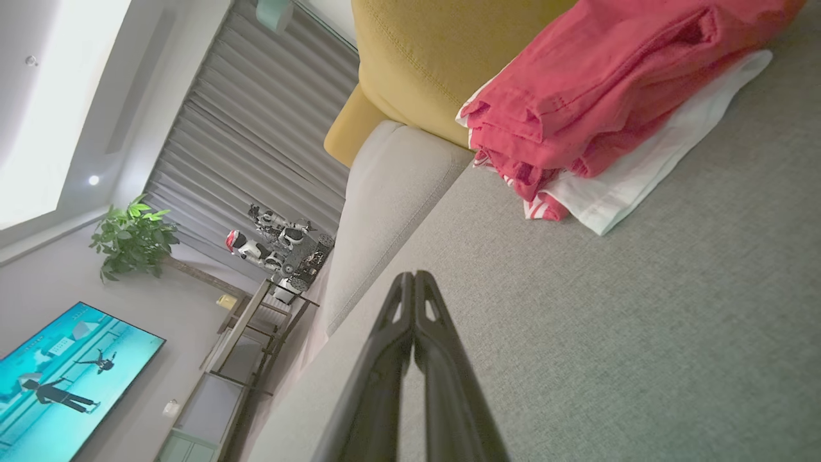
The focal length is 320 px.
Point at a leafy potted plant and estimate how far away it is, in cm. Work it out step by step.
Location: (132, 236)
Opposite edges: (122, 209), (145, 272)
Size in pixels = √((145 − 122)² + (272 − 209)²) = 67 px
True size ≈ 63.1 cm
Distance = focal length × true size / size in pixels = 320 × 63.1 / 67 = 301.4 cm
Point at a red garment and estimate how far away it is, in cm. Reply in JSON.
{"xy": [588, 92], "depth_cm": 16.4}
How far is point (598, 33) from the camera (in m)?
0.20
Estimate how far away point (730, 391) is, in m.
0.12
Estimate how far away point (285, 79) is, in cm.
329.9
